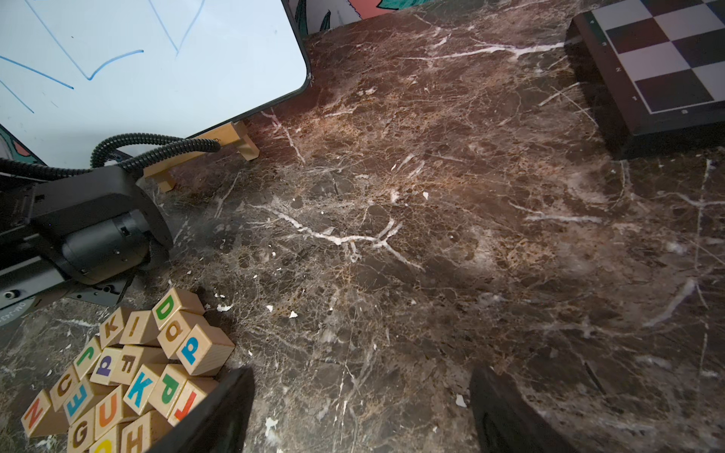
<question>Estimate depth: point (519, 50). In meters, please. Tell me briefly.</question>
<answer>The camera is 0.283 m from point (519, 50).</answer>
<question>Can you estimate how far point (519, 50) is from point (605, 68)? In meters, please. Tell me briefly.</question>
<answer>Just about 0.103 m.</answer>
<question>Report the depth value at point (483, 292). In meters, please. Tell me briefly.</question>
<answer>0.194 m from the camera.</answer>
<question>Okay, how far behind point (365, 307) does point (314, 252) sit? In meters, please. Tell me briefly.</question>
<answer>That's about 0.041 m.</answer>
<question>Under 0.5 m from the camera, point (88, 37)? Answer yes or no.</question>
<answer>Yes</answer>
